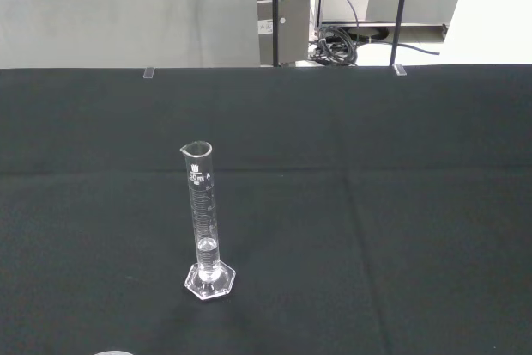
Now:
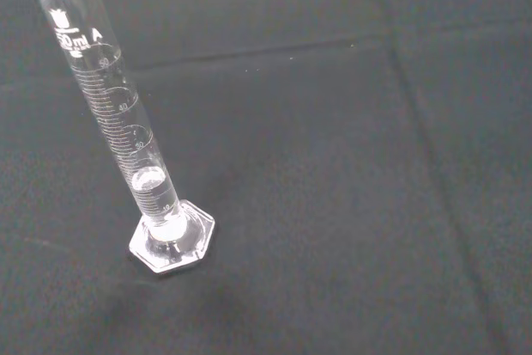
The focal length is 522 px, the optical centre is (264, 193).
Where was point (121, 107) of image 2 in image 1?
[208, 208]
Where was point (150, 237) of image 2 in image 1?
[198, 279]
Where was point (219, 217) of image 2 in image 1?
[238, 270]
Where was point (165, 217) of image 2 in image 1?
[213, 267]
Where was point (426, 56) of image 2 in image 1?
[365, 184]
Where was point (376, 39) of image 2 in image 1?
[336, 170]
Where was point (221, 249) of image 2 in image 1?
[239, 289]
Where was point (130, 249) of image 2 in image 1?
[185, 285]
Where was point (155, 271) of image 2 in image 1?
[201, 298]
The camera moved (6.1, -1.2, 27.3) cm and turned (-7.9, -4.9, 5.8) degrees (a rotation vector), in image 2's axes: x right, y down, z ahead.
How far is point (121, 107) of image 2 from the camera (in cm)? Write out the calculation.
Match in image 1: (208, 208)
Lens distortion: small
Corrected for the turn = (208, 208) rotated by (7.9, 4.9, -5.8) degrees = (251, 139)
Shift in x = 251 - 121 = 130 px
Pixels from centre = 251 - 264 = -13 px
Depth = (focal length * move right - pixels from centre * move ahead) / shift = (522 * 6.1 - (-13) * 27.3) / 130 = (3184.2 - (-354.9)) / 130 = 3539.1 / 130 = 27.2 cm
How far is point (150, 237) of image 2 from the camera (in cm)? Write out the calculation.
Match in image 1: (198, 279)
Lens distortion: small
Corrected for the turn = (198, 279) rotated by (7.9, 4.9, -5.8) degrees = (249, 210)
Shift in x = 249 - 150 = 99 px
Pixels from centre = 249 - 264 = -15 px
Depth = (focal length * move right - pixels from centre * move ahead) / shift = (522 * 6.1 - (-15) * 27.3) / 99 = (3184.2 - (-409.5)) / 99 = 3593.7 / 99 = 36.3 cm
